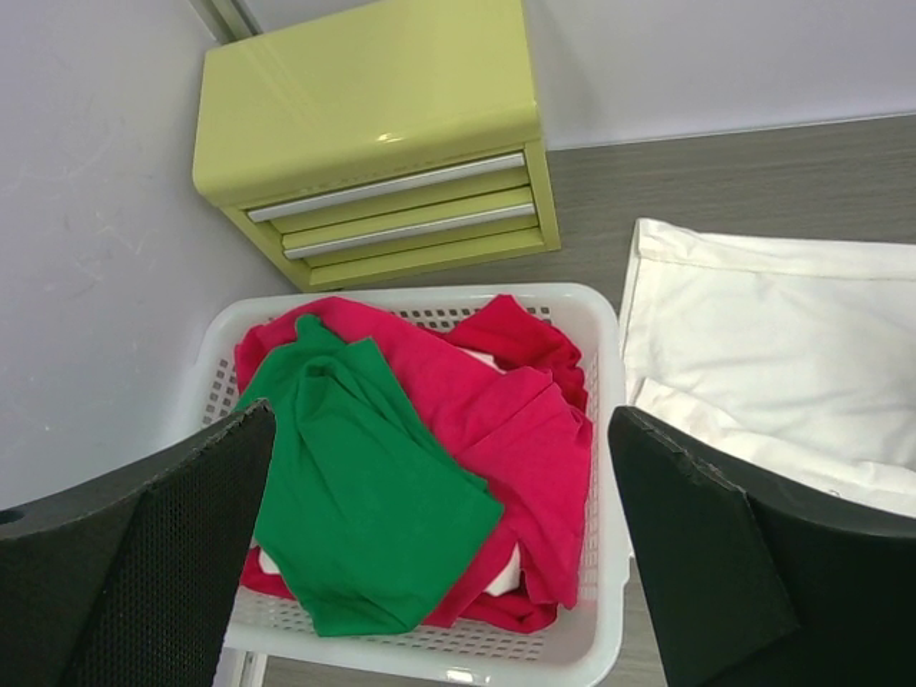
**Question:** Does the part of the white cloth at (770,347) fall inside the right half of the frame?
**Answer:** Yes

**Question:** Does hugging the right side of the frame give more or less clearance from the white cloth at (770,347) than hugging the left side?
**Answer:** Less

